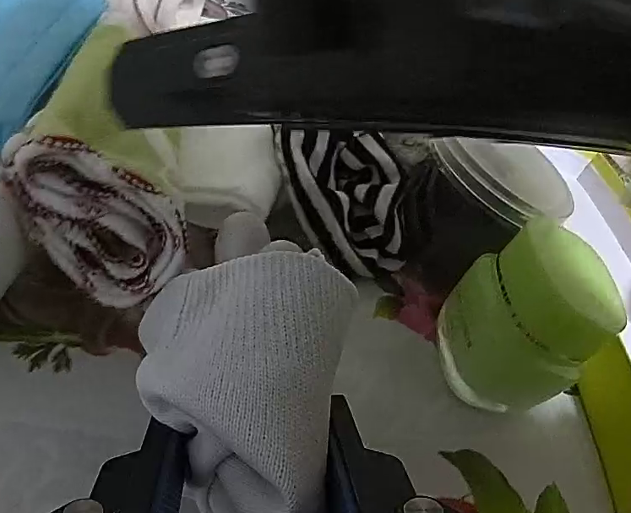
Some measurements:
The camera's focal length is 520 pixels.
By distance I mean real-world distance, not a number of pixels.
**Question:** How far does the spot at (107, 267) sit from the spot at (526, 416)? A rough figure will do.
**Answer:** 171 millimeters

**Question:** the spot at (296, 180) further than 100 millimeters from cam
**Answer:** yes

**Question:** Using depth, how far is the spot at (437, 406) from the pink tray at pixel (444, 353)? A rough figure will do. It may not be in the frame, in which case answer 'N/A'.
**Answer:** N/A

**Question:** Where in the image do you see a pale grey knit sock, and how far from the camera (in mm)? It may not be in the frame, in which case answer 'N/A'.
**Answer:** (248, 372), 95 millimeters

